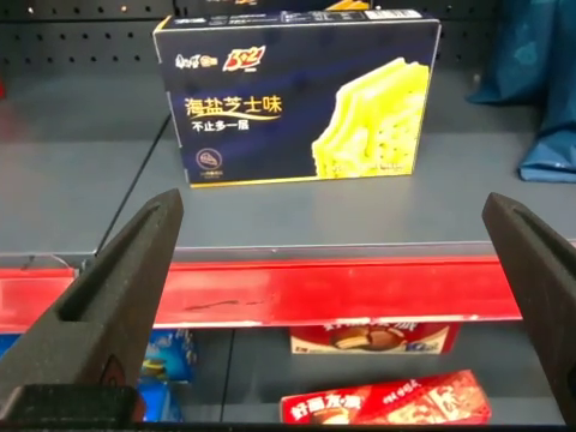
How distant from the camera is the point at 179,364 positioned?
55.5 centimetres

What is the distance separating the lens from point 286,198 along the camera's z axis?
262 mm

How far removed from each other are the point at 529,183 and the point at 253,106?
19.4cm

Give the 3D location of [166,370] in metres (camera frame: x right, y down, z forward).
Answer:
(-0.171, 0.218, 0.561)

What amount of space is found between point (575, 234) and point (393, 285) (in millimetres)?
112

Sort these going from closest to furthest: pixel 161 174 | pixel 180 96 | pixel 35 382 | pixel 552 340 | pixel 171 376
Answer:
1. pixel 35 382
2. pixel 552 340
3. pixel 180 96
4. pixel 161 174
5. pixel 171 376

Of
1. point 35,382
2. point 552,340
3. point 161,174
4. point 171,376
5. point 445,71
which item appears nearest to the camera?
point 35,382

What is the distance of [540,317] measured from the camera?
90 mm

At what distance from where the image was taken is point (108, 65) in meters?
0.444

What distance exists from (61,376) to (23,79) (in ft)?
1.596

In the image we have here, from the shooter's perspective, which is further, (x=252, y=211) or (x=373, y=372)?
(x=373, y=372)

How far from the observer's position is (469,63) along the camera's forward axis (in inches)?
16.77

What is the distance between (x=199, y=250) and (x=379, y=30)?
160 millimetres

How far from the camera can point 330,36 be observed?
21.5cm

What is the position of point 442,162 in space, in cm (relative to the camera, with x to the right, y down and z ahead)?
(11.5, -4.0, 28.7)

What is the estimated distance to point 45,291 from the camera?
23.6 centimetres

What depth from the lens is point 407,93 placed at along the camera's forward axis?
0.776 feet

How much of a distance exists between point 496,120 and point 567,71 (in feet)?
0.235

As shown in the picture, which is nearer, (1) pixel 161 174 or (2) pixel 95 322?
(2) pixel 95 322

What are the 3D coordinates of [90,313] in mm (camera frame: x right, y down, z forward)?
(-39, 20, 80)

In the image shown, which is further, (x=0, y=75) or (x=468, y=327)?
(x=468, y=327)

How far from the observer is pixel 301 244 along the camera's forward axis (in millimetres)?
227

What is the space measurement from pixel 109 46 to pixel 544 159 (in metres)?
0.432
